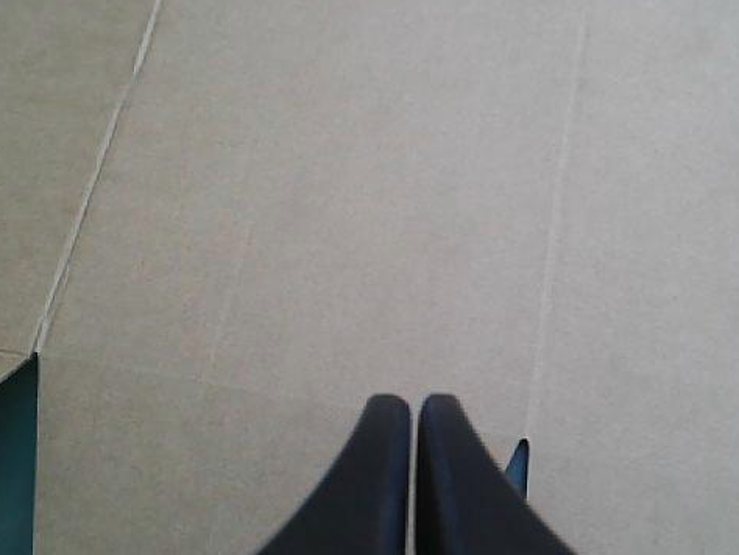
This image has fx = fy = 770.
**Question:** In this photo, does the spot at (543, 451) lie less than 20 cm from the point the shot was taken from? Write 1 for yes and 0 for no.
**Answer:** 0

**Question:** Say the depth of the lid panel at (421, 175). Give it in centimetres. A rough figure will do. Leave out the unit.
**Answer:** 30

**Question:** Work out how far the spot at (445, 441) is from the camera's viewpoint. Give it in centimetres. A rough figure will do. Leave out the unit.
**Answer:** 10

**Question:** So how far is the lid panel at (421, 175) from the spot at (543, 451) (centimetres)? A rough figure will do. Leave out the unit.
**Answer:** 11

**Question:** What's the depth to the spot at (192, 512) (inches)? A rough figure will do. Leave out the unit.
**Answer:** 11

